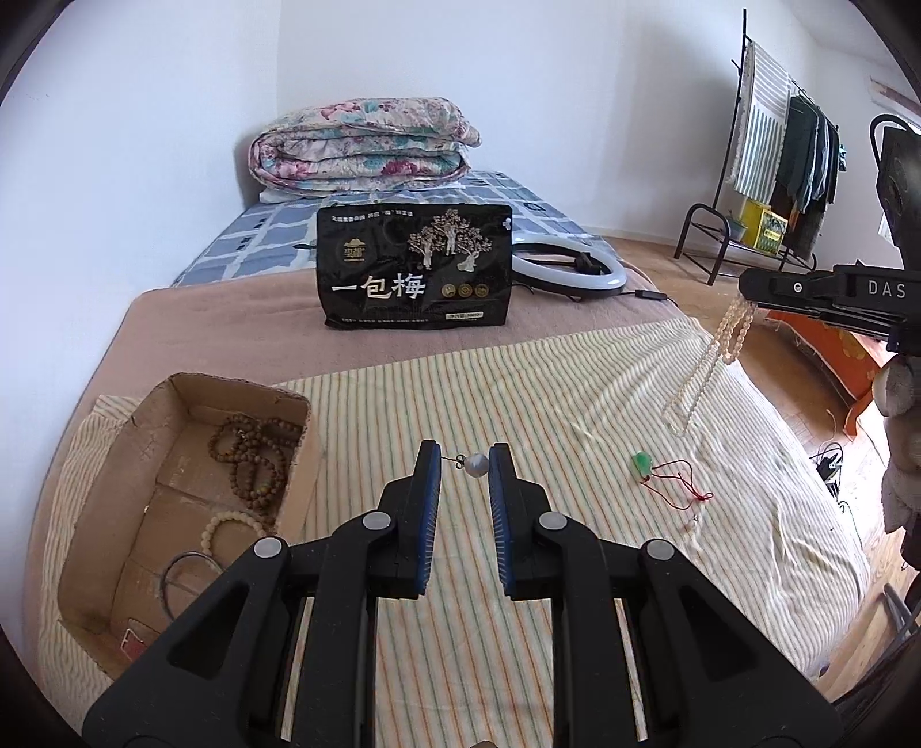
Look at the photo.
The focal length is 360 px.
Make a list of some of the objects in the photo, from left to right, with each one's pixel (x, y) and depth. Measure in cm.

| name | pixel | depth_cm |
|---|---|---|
| brown bead necklace | [255, 443] | 26.5 |
| folded floral quilt | [355, 145] | 92.9 |
| black snack bag | [389, 265] | 40.8 |
| white ring light | [567, 282] | 51.1 |
| black clothes rack | [720, 233] | 148.9 |

